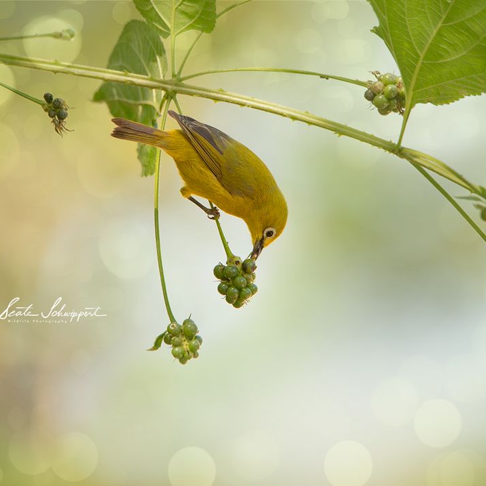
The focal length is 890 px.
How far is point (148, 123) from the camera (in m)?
0.493
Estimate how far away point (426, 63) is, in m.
0.390
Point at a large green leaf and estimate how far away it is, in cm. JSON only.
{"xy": [131, 98], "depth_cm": 46.5}
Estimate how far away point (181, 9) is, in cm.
43.5
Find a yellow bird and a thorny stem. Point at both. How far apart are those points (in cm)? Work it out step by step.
Yellow bird: at (218, 173), depth ≈ 51.1 cm
Thorny stem: at (155, 219), depth ≈ 41.7 cm
Difference across the image ≈ 3.4 cm
Depth difference = 51.1 - 41.7 = 9.4 cm
Total distance = √(difference across the image² + depth difference²) = √(3.4² + 9.4²) = 10.0 cm
